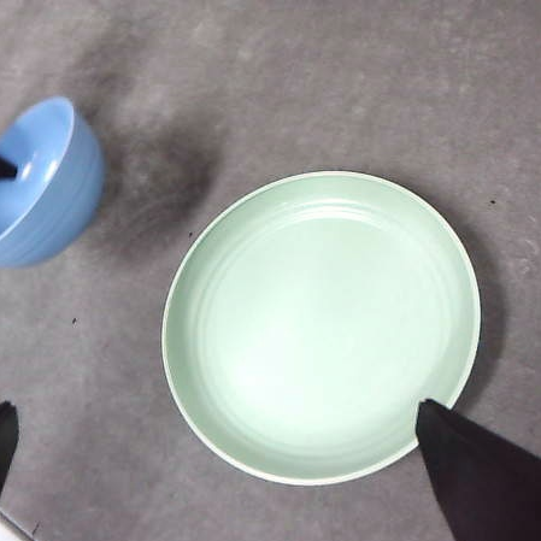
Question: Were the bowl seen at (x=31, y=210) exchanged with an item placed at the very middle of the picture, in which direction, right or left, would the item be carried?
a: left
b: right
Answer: a: left

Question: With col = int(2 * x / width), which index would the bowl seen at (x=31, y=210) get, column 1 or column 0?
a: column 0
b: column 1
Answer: a: column 0

